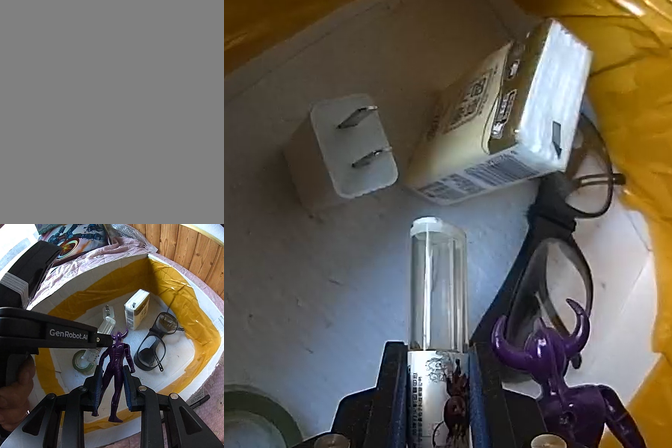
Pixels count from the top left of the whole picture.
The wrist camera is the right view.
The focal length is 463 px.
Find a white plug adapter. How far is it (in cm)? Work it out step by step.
Pixel: (340, 159)
Opposite edges: (319, 101), (354, 198)
Apparent size = √((354 − 319)² + (198 − 101)²) = 103 px
Actual size ≈ 3.1 cm
Depth = focal length × actual size / apparent size = 463 × 3.1 / 103 = 13.9 cm
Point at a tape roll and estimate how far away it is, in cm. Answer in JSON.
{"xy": [234, 425], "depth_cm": 14.0}
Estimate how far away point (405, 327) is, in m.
0.184
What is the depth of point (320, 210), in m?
0.168
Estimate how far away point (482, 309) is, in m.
0.201
